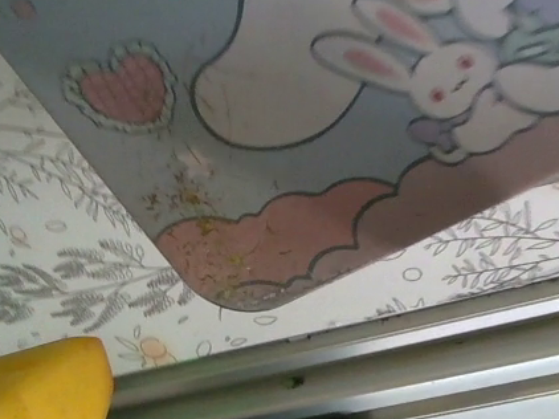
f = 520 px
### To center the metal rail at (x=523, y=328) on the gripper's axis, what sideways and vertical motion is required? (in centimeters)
6 cm right, 7 cm down

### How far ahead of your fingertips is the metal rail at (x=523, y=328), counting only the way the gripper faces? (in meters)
0.08 m

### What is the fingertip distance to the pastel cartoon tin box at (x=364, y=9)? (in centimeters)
6 cm

